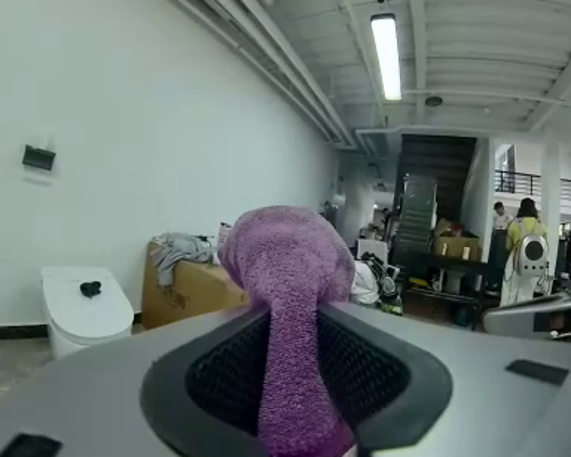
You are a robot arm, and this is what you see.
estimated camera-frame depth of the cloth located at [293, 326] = 10 centimeters
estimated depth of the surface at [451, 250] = 255 centimeters
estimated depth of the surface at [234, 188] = 212 centimeters
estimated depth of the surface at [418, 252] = 301 centimeters
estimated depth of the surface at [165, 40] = 117 centimeters
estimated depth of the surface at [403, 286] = 282 centimeters
